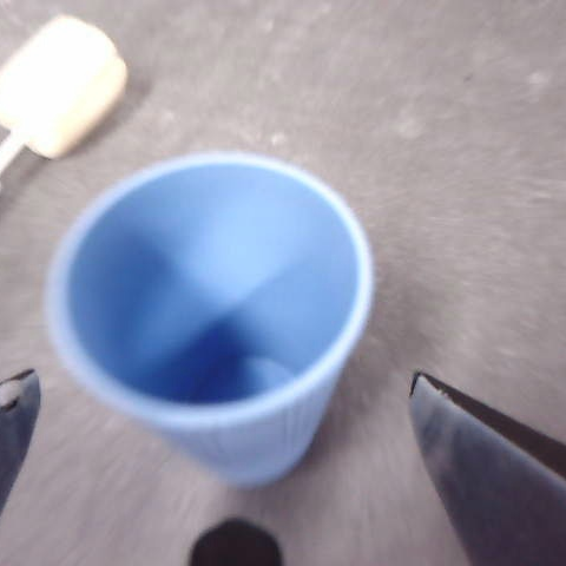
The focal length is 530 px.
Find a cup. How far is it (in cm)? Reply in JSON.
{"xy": [209, 297], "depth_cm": 19.8}
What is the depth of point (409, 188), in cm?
28.1
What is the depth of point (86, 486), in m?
0.214
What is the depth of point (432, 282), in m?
0.248
